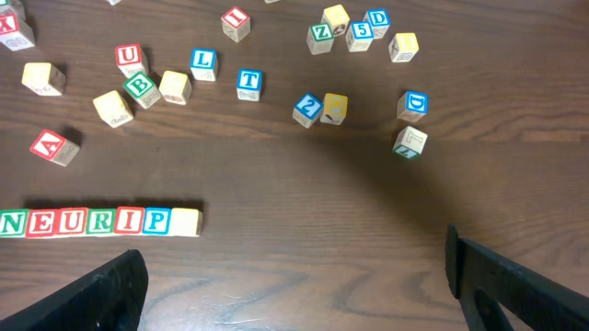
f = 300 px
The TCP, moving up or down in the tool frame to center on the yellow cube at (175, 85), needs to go 0.4 centimeters up.
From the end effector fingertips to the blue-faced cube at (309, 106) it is 32.1 centimeters.
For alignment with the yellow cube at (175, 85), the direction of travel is left.
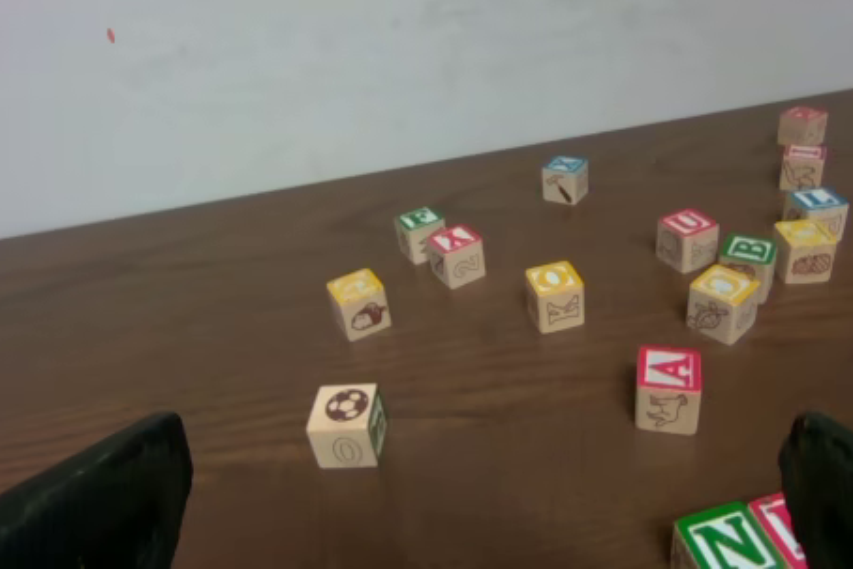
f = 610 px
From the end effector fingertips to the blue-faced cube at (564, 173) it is 43.1 centimeters.
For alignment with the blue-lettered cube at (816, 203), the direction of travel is right.
